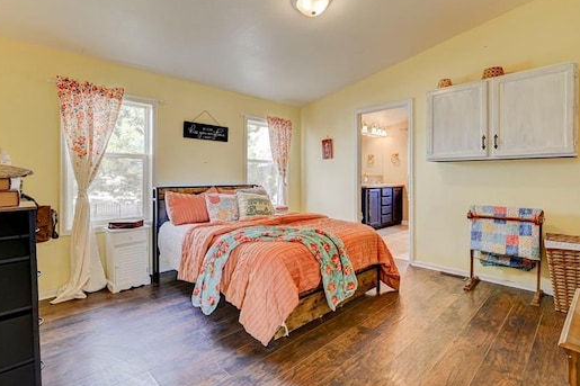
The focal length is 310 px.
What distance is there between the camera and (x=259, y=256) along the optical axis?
2.24m

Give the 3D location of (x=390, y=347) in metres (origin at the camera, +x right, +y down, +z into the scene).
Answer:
(0.70, 1.08, 2.20)

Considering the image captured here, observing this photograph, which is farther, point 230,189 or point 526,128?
point 230,189

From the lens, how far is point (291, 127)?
5.23 meters

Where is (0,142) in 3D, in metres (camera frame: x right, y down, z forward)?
(-2.60, -0.46, 2.77)

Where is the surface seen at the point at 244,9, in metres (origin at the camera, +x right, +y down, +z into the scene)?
(-0.39, -1.58, 2.64)

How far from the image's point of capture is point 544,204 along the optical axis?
3.14 metres

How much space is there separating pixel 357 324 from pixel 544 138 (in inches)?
95.0

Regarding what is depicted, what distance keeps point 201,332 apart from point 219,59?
2.79m

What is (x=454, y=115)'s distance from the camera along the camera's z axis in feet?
11.2

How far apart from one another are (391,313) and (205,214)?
223 cm

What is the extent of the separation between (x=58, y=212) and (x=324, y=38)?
10.6ft

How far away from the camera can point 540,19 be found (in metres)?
3.07

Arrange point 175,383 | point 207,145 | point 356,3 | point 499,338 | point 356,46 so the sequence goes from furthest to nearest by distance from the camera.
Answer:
point 207,145 > point 356,46 > point 356,3 > point 499,338 > point 175,383

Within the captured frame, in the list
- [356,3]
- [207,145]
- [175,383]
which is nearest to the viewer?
[175,383]

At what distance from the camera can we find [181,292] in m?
3.24

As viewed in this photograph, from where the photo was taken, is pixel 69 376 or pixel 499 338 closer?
pixel 69 376

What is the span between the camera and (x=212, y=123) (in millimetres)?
4267

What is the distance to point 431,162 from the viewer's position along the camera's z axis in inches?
154

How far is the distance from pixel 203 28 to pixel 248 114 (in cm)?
186

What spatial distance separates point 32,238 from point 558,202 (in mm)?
4197

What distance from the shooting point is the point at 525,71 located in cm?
292

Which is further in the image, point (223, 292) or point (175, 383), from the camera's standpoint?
point (223, 292)
